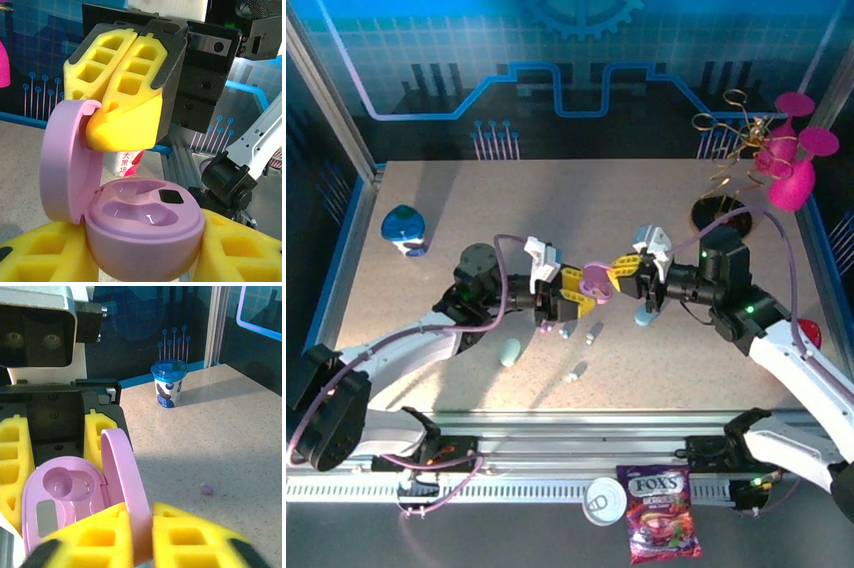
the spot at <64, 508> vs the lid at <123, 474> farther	The spot at <64, 508>.
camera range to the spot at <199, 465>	479 mm.
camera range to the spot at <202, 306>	769 mm.
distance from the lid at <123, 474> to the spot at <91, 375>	719 mm.
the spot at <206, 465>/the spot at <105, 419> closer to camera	The spot at <105, 419>.
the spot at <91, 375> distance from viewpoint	761 mm.
